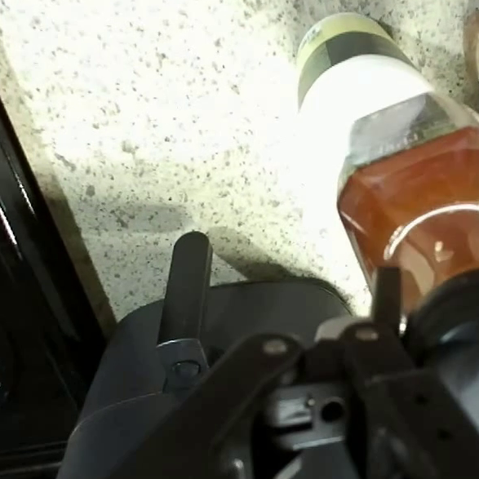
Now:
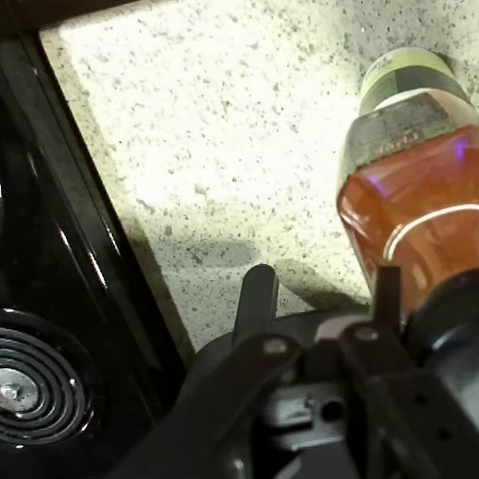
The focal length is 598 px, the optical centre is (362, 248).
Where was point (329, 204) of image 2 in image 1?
[268, 171]
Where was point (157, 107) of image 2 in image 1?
[83, 53]
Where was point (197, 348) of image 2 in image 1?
[118, 317]
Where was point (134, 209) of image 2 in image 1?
[52, 165]
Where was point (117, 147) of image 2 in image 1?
[33, 95]
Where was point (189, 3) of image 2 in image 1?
out of view
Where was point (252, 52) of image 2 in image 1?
[193, 2]
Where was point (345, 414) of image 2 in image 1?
on the gripper
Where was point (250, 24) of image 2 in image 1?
out of view
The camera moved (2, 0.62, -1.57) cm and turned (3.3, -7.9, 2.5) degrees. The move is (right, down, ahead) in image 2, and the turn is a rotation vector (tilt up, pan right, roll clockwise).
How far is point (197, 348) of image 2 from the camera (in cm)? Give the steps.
Same point in image 1: (118, 317)
Lens distortion: small
Without the rotation = (118, 317) rotated by (-3.3, 7.9, -2.5) degrees = (212, 357)
Shift in x = 212 − 197 = 15 px
Pixels from centre = 212 − 362 = -150 px
Depth = (focal length × move right − pixels from centre × move ahead) / shift = (598 × 2 − (-150) × (-1.57)) / 15 = (1196 − 235.5) / 15 = 960.5 / 15 = 64.0 cm
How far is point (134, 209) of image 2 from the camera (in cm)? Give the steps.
Same point in image 1: (52, 165)
Lens distortion: small
Without the rotation = (52, 165) rotated by (-3.3, 7.9, -2.5) degrees = (149, 215)
Shift in x = 149 − 134 = 15 px
Pixels from centre = 149 − 362 = -213 px
Depth = (focal length × move right − pixels from centre × move ahead) / shift = (598 × 2 − (-213) × (-1.57)) / 15 = (1196 − 334.41) / 15 = 861.59 / 15 = 57.4 cm
